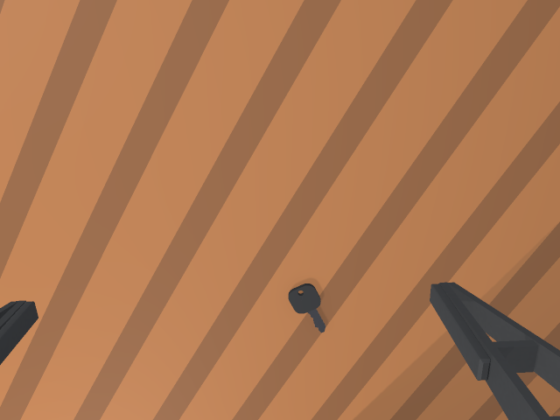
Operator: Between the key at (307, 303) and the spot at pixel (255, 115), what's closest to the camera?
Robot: spot at pixel (255, 115)
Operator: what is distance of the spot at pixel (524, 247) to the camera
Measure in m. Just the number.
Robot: 0.30
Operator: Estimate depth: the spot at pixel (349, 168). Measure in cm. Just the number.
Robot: 28
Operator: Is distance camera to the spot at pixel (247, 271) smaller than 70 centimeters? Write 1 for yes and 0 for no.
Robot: 1
